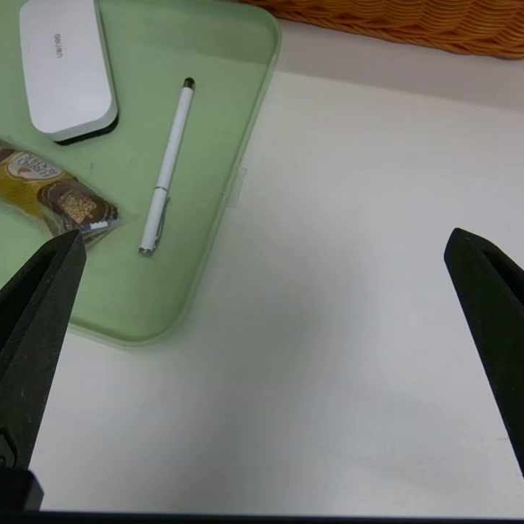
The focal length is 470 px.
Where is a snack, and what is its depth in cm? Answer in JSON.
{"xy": [6, 169], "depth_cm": 30.9}
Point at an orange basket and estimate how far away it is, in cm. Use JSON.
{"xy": [498, 28], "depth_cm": 29.3}
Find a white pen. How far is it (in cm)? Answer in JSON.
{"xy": [159, 201], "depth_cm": 31.8}
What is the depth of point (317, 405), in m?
0.273
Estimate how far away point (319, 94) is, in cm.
33.6
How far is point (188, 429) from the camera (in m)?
0.280
